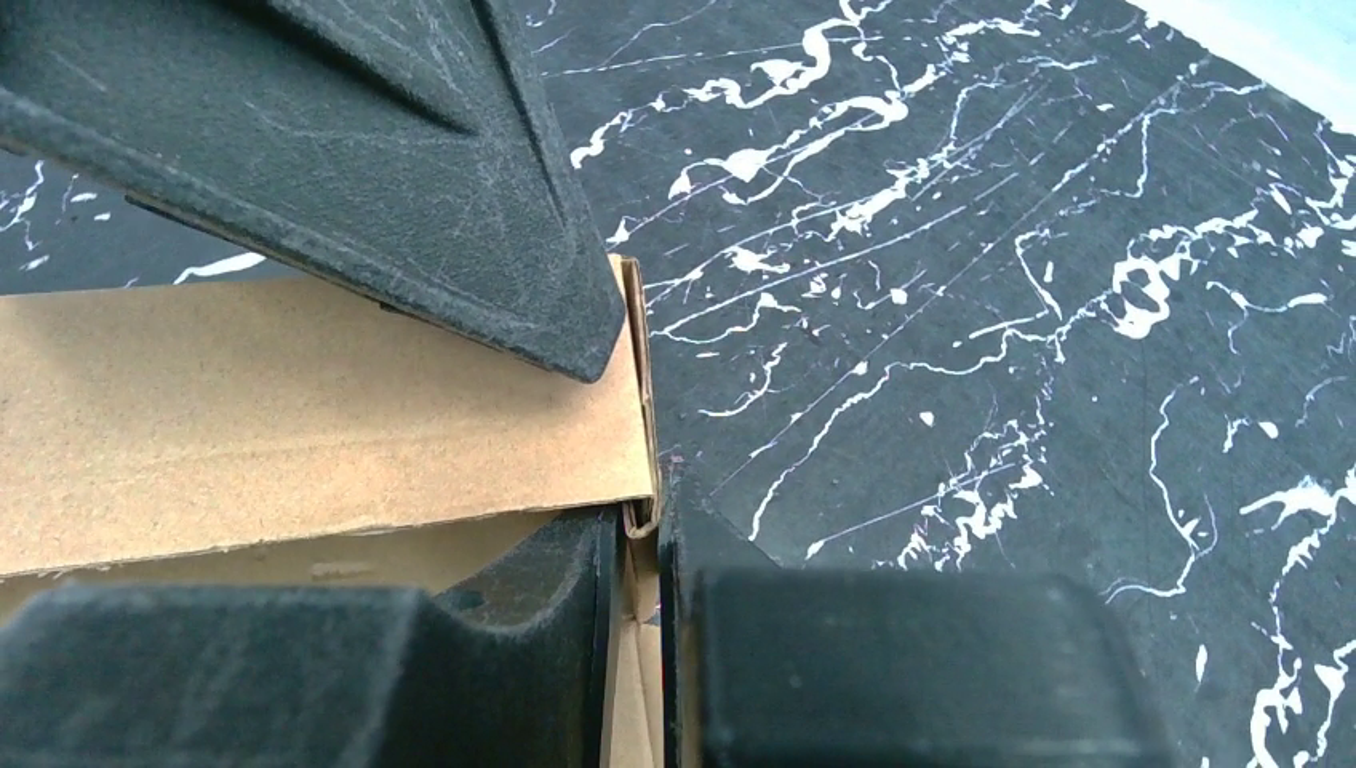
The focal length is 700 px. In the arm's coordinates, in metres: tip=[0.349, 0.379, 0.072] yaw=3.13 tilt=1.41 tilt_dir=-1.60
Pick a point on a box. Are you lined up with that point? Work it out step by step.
Box: pixel (261, 436)
Spot straight below the gripper: (642, 473)
Offset right in the image ≈ -0.059 m
Offset up in the image ≈ -0.014 m (as if seen from straight overhead; perspective puts the point's pixel above the landing spot)
Image right, in the arm's axes = (cos(yaw), sin(yaw)) = (cos(3.13), sin(3.13)) = (-1.000, 0.012)
Image up, in the arm's axes = (-sin(yaw), cos(yaw)) = (-0.012, -1.000)
Move = offset right * image right + offset up * image up = -0.059 * (-1.000, 0.012) + (-0.014) * (-0.012, -1.000) = (0.059, 0.013) m
New position = tip + move = (0.349, 0.379) + (0.059, 0.013) = (0.408, 0.392) m
Distance to move = sqrt(0.059^2 + 0.013^2) = 0.060 m
Lined up (within 0.02 m)? 0.060 >= 0.02, so no
